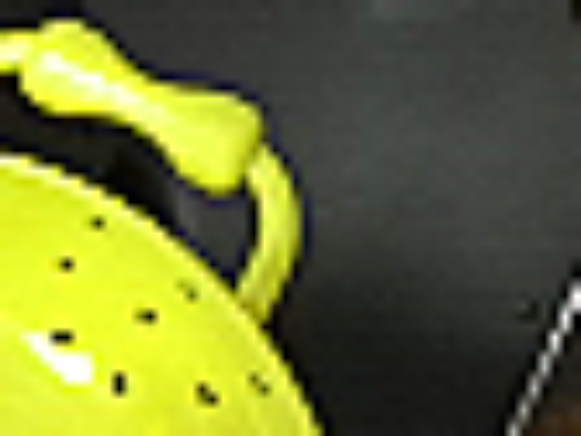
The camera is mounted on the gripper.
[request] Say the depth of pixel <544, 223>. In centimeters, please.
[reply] 39.5 cm
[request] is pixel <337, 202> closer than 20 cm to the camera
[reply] No
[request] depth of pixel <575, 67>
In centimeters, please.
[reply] 40.0 cm
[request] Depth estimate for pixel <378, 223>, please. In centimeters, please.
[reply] 41.0 cm
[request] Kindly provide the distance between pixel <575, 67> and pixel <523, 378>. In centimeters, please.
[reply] 13.0 cm
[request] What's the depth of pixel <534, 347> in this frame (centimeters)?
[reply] 38.9 cm
